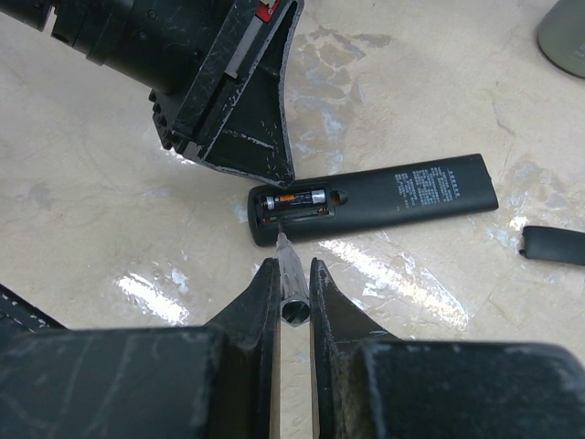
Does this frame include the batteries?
yes
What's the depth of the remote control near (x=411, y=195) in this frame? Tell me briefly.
Approximately 10.4 inches.
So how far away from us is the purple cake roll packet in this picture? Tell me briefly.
There isn't a purple cake roll packet in this view.
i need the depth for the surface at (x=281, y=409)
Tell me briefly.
I'd say 9.9 inches.
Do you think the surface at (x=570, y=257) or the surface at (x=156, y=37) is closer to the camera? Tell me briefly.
That's the surface at (x=156, y=37).
